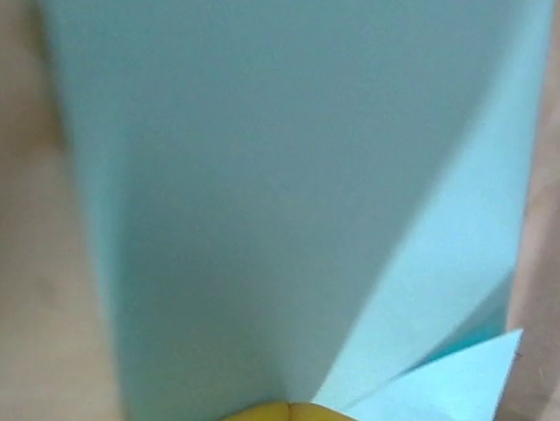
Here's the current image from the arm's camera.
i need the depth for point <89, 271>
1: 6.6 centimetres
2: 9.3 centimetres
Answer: 1
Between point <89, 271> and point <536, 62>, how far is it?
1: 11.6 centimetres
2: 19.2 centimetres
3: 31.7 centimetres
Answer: 1
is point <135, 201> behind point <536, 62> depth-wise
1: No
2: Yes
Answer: 1
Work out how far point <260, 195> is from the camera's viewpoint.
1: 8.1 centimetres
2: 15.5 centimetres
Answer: 1
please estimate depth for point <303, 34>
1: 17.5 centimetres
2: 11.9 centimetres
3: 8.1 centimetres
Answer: 3
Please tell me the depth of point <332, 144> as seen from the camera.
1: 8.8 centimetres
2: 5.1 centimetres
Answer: 1
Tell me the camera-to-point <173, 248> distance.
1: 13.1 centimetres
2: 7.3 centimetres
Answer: 2
